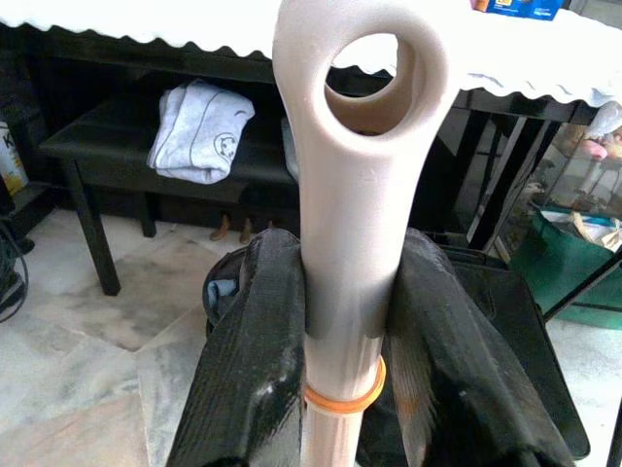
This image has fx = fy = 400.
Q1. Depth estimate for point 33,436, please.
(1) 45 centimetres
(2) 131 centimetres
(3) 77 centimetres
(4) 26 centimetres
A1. (3)

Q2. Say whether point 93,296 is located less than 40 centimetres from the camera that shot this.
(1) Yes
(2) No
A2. (2)

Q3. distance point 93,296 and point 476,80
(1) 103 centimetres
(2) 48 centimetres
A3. (1)

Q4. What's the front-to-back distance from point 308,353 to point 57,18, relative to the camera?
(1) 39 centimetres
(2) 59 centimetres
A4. (2)

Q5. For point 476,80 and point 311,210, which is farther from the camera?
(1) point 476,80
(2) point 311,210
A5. (1)

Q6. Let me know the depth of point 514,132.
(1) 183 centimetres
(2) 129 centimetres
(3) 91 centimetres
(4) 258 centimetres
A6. (3)

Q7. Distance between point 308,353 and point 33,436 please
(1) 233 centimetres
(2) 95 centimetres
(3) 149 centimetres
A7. (2)

